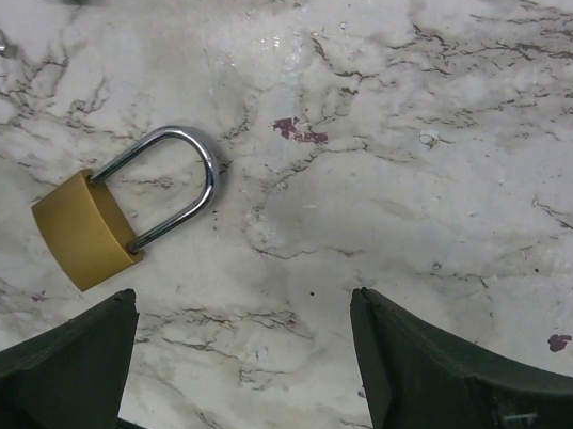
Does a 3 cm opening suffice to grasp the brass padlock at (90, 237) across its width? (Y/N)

N

